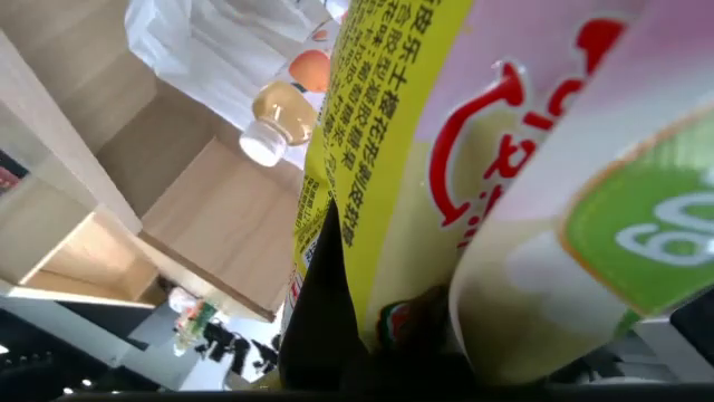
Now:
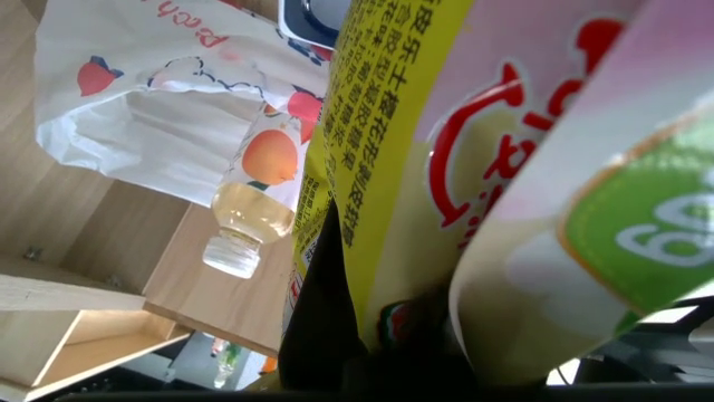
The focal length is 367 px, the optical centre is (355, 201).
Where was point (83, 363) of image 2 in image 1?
[62, 287]
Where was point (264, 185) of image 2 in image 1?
[304, 89]
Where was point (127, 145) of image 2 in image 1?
[181, 54]
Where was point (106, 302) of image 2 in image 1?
[117, 206]
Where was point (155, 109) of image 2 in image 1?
[210, 31]
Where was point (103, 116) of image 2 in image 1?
[168, 23]
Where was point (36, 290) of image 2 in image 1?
[82, 155]
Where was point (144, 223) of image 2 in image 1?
[154, 159]
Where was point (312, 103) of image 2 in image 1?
hidden
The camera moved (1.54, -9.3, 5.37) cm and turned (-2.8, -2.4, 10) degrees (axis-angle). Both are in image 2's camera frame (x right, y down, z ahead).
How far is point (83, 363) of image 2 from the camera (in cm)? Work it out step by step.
Match in image 1: (62, 287)
Lens distortion: small
With the camera's turn undone = (62, 287) rotated by (2.8, 2.4, -10) degrees = (107, 312)
Disparity in y = 312 - 363 = -51 px
Pixels from centre = 312 - 201 = 111 px
Depth = (focal length · move down - pixels from centre · move ahead) / disparity = (367 · (-9.3) - 111 · 5.37) / (-51) = (-3413.1 - 596.07) / (-51) = -4009.17 / (-51) = 78.6 cm
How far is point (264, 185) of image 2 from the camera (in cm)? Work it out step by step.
Match in image 1: (304, 89)
Lens distortion: small
With the camera's turn undone = (304, 89) rotated by (2.8, 2.4, -10) degrees = (298, 79)
Disparity in y = 79 - 185 = -106 px
Pixels from centre = 79 - 201 = -122 px
Depth = (focal length · move down - pixels from centre · move ahead) / disparity = (367 · (-9.3) - (-122) · 5.37) / (-106) = (-3413.1 - (-655.14)) / (-106) = -2757.96 / (-106) = 26.0 cm
